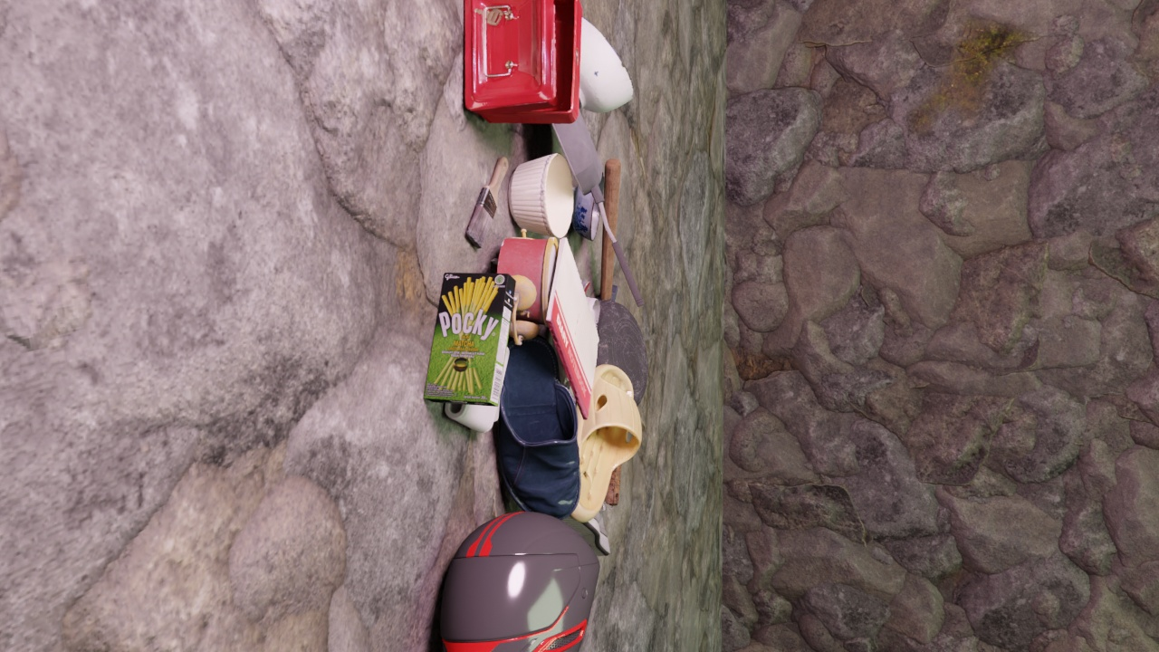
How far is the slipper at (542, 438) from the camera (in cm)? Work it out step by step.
Opposite edges: (536, 337), (543, 513)
Physical size parallel to the image plane ~ 23.3 cm
Apparent size = sqrt((543 - 536)**2 + (513 - 337)**2) = 176 px
Focal length ~ 830 px
Distance from the camera = focal length * physical size / apparent size = 830 * 23.3 / 176 = 109.9 cm
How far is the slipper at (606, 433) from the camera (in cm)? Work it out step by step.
Opposite edges: (610, 364), (587, 522)
Physical size parallel to the image plane ~ 23.6 cm
Apparent size = sqrt((610 - 587)**2 + (522 - 364)**2) = 160 px
Distance from the camera = focal length * physical size / apparent size = 830 * 23.6 / 160 = 122.4 cm
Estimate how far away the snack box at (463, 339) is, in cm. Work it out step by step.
Opposite edges: (482, 273), (461, 403)
Physical size parallel to the image plane ~ 14.8 cm
Apparent size = sqrt((482 - 461)**2 + (403 - 273)**2) = 132 px
Distance from the camera = focal length * physical size / apparent size = 830 * 14.8 / 132 = 93.1 cm
